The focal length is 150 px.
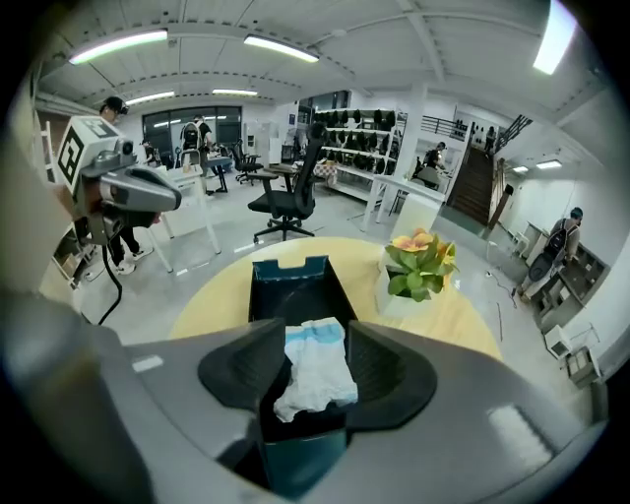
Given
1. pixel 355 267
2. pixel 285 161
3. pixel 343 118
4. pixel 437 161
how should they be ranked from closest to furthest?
pixel 355 267, pixel 343 118, pixel 437 161, pixel 285 161

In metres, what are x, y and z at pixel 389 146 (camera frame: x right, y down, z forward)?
(1.199, -1.704, 2.054)

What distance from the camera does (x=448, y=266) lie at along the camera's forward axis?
14.2 cm

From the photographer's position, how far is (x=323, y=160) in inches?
111.44

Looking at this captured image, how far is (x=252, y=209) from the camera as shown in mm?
1276

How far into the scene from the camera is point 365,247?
0.39 meters

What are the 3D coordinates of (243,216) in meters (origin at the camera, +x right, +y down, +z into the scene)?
(-1.079, -0.475, 2.029)

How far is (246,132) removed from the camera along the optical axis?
429.9cm

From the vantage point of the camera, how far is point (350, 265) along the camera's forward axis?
1.077ft

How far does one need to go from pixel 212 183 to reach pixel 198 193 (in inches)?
130.89

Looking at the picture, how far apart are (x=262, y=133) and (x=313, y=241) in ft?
20.66

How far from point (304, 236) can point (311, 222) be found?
383 mm

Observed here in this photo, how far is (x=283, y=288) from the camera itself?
0.25 metres

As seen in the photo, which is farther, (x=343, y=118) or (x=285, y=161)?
(x=285, y=161)

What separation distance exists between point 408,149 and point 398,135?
0.32 metres

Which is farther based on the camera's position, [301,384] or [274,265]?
[274,265]

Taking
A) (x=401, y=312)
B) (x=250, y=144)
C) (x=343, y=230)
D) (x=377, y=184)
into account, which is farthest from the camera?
(x=250, y=144)

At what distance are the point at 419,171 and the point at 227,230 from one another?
11.331 ft

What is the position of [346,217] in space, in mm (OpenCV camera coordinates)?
(458, -501, 2322)

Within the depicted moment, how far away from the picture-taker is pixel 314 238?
39.7 centimetres

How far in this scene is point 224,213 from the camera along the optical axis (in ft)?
6.82

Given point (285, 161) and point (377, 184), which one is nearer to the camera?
point (377, 184)

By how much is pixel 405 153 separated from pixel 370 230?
5.752ft
